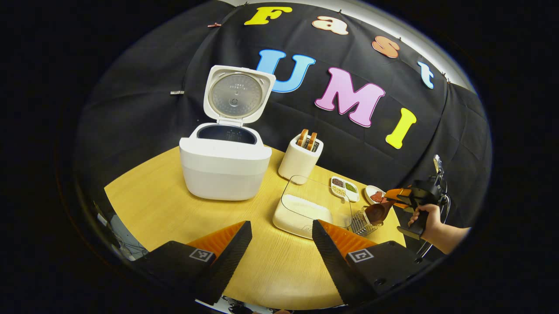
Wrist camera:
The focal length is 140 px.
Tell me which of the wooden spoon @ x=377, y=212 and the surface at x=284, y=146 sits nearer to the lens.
It looks like the wooden spoon @ x=377, y=212 is nearer.
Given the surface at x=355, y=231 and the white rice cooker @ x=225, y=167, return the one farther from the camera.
The surface at x=355, y=231.
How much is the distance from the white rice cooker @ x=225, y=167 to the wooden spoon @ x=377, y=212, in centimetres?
45.7 centimetres
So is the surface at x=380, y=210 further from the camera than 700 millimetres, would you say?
no
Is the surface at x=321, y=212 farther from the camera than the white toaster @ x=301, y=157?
no
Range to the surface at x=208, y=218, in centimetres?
Depth: 30.4 centimetres.
